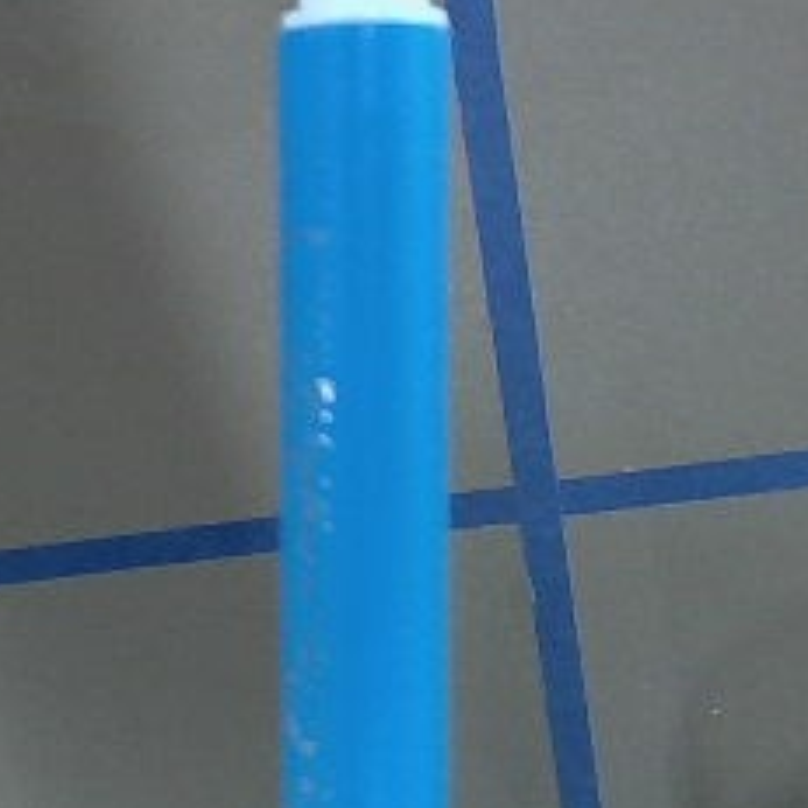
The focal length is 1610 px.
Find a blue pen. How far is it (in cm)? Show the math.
Location: (369, 33)
Endpoints: (285, 519), (445, 519)
Size in the image = 445 - 285 = 160 px
True size ~ 1.3 cm
Distance from the camera = focal length * true size / size in the image = 1610 * 1.3 / 160 = 13.1 cm
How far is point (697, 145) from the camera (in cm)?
35.0
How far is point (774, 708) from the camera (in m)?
0.401
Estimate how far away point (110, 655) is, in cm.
41.1
